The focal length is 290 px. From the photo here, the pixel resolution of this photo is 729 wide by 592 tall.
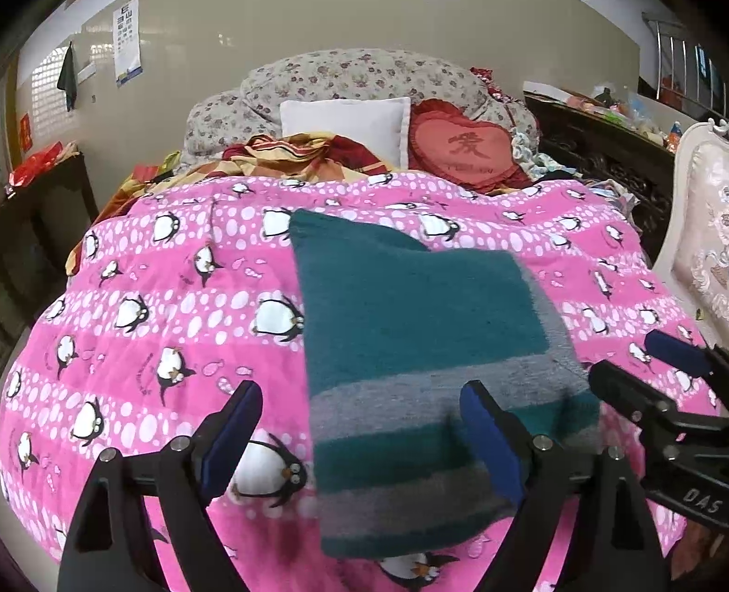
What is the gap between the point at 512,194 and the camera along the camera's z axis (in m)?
0.578

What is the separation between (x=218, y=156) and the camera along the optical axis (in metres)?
0.800

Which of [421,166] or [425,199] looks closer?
[425,199]

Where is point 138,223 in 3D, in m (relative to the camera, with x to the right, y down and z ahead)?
(-0.334, -0.112, 0.315)

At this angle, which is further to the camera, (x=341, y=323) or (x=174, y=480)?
(x=341, y=323)

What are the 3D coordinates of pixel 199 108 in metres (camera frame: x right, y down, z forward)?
(-0.594, -0.690, 0.738)

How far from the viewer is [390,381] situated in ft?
0.501

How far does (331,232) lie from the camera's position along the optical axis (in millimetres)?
247

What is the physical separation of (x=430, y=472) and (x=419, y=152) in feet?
2.858

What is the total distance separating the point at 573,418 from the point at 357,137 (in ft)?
2.710

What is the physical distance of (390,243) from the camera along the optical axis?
239mm

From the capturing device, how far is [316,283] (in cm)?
21.2

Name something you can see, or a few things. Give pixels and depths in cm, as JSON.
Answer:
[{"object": "folded teal-and-grey sweater", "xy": [423, 364], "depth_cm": 15.7}, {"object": "pink penguin quilt", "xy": [156, 318], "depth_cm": 24.1}]

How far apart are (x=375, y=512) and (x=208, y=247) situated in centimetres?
30.8

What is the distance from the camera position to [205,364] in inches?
8.04

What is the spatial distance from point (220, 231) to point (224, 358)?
183 millimetres

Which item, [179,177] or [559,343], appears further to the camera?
[179,177]

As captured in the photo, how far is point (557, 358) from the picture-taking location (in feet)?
0.470
